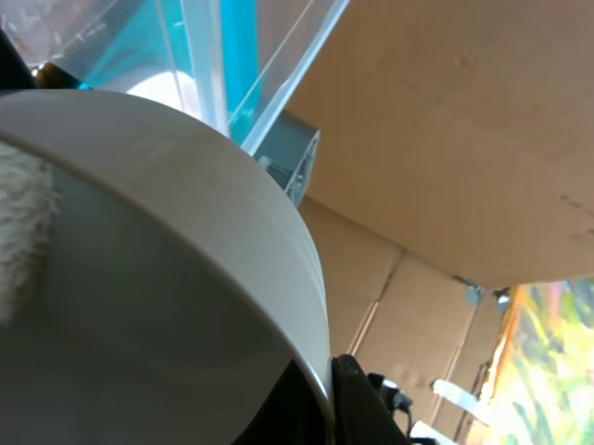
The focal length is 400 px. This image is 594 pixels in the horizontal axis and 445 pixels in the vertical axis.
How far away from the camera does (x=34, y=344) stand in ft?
0.426

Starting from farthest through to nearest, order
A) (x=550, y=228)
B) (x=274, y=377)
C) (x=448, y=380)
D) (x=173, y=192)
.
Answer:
(x=448, y=380), (x=550, y=228), (x=274, y=377), (x=173, y=192)

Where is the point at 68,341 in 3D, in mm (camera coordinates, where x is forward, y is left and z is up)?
(136, 75, -39)

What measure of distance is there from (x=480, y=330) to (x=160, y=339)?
51.26 inches

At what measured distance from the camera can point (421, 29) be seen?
1.733 ft

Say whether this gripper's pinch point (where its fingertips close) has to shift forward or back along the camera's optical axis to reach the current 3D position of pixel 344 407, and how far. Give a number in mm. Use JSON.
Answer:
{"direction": "back", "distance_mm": 31}

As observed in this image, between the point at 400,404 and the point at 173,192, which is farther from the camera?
the point at 400,404

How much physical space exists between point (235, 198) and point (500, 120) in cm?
63.0

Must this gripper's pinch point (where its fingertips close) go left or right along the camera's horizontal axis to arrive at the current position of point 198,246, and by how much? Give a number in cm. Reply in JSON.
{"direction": "left", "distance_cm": 2.0}

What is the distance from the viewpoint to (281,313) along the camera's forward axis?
65 millimetres

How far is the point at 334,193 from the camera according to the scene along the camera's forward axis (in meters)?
1.104

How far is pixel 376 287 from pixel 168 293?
111.0 centimetres

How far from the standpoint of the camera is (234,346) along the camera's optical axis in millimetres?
136

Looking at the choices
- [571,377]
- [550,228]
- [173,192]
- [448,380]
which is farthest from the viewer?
[571,377]

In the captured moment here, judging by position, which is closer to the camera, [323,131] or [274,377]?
[274,377]

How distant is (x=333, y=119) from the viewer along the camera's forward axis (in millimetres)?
797

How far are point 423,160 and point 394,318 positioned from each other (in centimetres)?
58.8

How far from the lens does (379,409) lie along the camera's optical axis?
6.3 cm

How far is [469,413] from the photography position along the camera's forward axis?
1181mm

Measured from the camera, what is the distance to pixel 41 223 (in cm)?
12.6

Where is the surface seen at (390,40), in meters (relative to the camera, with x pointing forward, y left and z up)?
(0.568, -0.135, 0.262)

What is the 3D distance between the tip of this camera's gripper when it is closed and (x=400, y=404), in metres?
0.525

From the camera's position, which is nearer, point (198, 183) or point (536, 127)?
point (198, 183)

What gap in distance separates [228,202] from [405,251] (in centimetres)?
122.3

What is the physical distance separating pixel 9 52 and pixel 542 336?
1.560 meters

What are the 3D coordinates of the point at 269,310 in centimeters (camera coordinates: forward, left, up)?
(6.3, 0.4, -1.4)

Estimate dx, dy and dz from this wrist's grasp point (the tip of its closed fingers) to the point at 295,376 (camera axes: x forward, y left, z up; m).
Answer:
(-0.020, 0.006, 0.005)
